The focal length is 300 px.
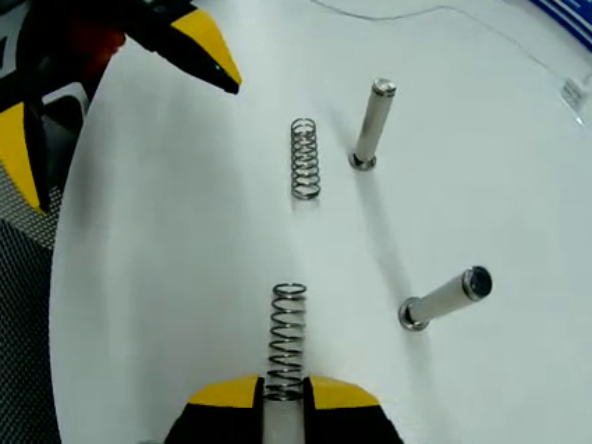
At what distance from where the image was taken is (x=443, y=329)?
12.6 centimetres

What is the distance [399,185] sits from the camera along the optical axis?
164mm

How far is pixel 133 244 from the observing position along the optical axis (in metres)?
0.143

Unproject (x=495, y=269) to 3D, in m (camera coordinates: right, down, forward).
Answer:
(0.116, 0.026, 0.141)

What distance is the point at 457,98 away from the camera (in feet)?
0.696

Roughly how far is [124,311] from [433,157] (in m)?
0.205

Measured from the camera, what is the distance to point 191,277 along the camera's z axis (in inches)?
5.35

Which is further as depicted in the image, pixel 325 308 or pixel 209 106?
pixel 209 106

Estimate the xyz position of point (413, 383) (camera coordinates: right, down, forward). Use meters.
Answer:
(0.055, 0.074, 0.114)

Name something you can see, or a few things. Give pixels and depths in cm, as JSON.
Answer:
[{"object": "spring", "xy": [283, 341], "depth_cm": 12.3}]

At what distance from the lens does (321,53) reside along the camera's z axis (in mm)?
232

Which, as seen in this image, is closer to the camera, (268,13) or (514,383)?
(514,383)

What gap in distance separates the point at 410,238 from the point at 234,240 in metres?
0.092

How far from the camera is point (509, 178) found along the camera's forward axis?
173 millimetres

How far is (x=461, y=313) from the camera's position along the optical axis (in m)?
0.129

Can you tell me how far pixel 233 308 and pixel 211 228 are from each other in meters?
0.044

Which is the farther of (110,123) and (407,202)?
(110,123)

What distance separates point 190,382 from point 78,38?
0.660ft
